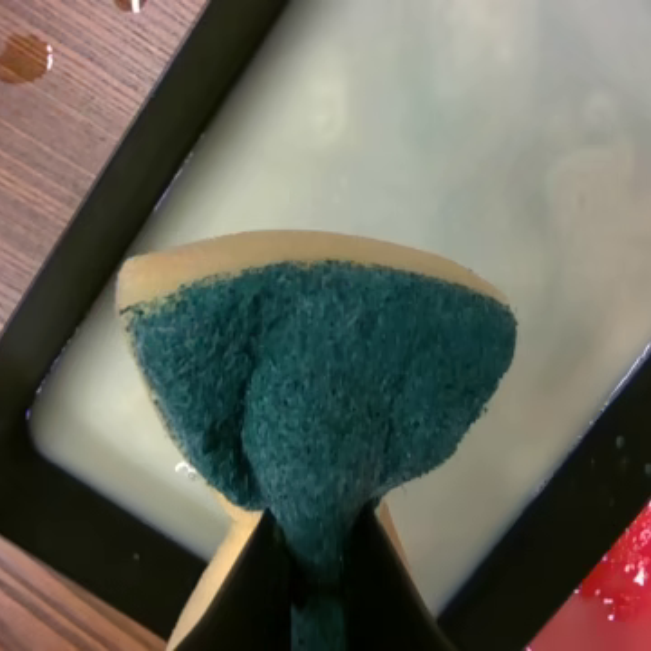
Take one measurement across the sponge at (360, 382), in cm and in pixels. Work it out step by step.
Physical span ≈ 4.9 cm
Edge pixels: (202, 474), (502, 301)
Span in pixels = √((502 - 202)² + (474 - 301)²) = 346 px
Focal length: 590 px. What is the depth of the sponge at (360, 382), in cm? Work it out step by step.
Distance = focal length · physical span / span in pixels = 590 · 4.9 / 346 = 8.4 cm
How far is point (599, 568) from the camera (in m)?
0.220
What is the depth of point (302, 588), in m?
0.083
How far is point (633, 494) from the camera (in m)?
0.179
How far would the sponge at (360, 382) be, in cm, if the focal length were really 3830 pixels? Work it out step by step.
Distance = focal length · physical span / span in pixels = 3830 · 4.9 / 346 = 54.2 cm
